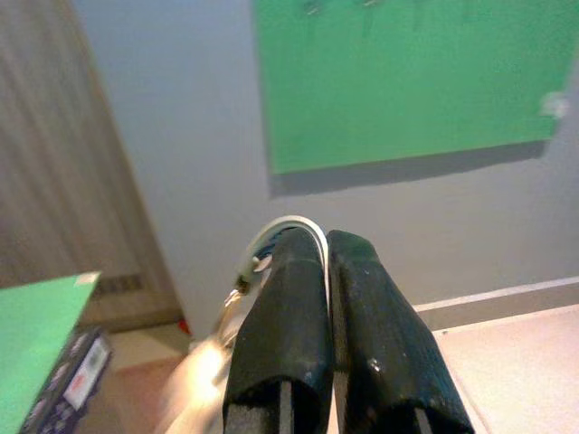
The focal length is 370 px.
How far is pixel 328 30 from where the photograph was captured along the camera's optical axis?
61.0 cm

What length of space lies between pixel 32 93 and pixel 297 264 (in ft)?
2.87

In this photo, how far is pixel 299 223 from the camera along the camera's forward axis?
10.0cm

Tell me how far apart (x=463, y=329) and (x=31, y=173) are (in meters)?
1.13

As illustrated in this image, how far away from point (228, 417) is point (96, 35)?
679 mm

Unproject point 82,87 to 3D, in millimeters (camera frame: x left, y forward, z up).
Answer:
(415, 739, 272)

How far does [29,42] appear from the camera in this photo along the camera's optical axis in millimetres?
682

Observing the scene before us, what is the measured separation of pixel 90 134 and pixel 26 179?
185mm

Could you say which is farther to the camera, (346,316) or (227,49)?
(227,49)

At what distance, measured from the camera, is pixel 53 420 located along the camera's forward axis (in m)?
0.34

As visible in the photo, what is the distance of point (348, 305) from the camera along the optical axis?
6.4cm

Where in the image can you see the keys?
[203, 363]

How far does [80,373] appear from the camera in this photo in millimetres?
389

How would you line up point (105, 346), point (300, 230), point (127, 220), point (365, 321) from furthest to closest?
1. point (127, 220)
2. point (105, 346)
3. point (300, 230)
4. point (365, 321)

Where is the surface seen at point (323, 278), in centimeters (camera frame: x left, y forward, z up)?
(-0.7, 7.6, -1.2)

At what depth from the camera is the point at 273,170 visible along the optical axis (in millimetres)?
737

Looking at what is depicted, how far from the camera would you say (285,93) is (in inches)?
25.78

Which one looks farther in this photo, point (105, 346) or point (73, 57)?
point (73, 57)
